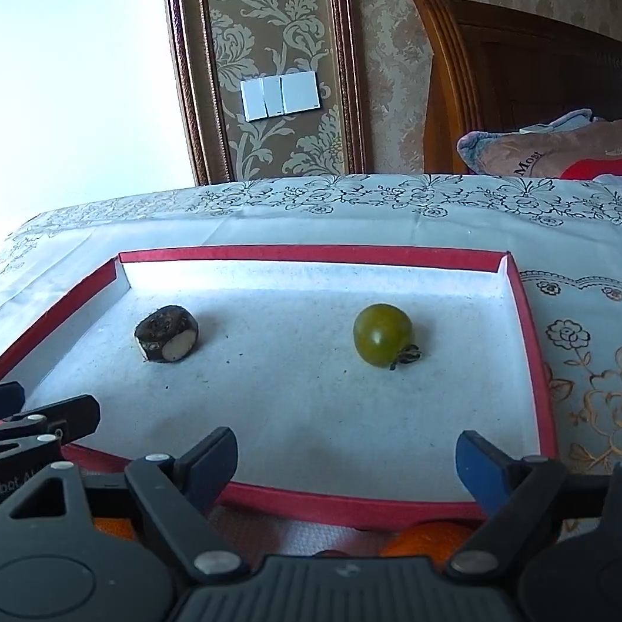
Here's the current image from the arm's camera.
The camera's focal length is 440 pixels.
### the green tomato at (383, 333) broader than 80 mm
No.

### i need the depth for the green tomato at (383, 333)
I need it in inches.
Approx. 9 in.

